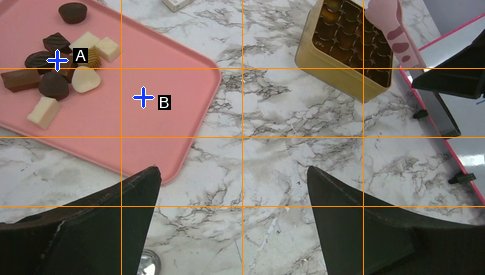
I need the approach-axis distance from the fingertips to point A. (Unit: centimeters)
20.9 cm
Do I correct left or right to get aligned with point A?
Left
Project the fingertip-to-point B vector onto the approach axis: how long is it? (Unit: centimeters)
19.7 cm
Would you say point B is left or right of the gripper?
Left
